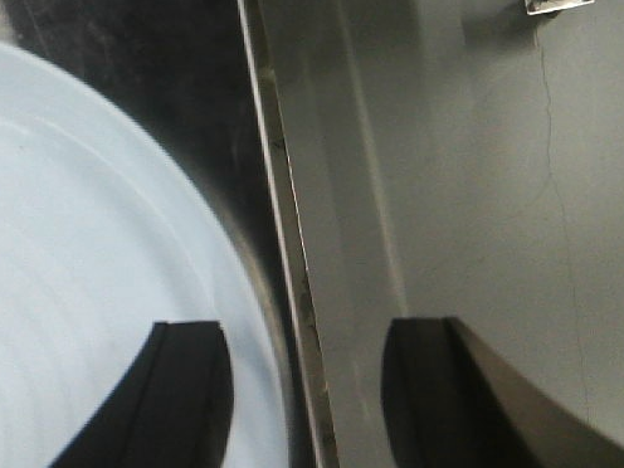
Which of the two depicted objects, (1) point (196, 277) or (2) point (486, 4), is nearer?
(1) point (196, 277)

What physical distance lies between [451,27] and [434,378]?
0.936 metres

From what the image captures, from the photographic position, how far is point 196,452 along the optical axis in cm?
8.4

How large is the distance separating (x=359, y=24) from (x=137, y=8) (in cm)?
85.7

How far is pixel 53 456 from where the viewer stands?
6.03 inches

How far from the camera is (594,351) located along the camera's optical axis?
917 millimetres

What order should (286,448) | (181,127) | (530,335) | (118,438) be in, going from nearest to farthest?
1. (118,438)
2. (286,448)
3. (181,127)
4. (530,335)

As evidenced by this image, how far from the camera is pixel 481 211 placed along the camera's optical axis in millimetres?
933

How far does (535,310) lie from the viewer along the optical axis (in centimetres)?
92.2

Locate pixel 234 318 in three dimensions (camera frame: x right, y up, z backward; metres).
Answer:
(-0.017, -0.018, -0.136)

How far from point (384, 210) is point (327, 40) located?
27.7 centimetres

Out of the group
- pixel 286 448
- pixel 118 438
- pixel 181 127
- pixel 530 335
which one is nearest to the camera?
pixel 118 438

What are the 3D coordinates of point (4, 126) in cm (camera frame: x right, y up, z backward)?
(-6.9, 2.4, -13.9)

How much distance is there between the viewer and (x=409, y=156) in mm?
939

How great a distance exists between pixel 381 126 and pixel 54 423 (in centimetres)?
83.0

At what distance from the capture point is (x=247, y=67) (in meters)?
0.149

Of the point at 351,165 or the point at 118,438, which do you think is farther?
the point at 351,165

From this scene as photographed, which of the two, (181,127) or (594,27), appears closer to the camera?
(181,127)

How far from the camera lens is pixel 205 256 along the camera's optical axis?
13.2cm

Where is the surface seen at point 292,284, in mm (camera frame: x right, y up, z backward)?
(-4, -12, -144)

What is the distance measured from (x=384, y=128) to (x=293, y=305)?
826mm

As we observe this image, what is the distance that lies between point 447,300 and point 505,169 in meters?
0.213

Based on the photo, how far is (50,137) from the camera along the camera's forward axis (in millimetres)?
138
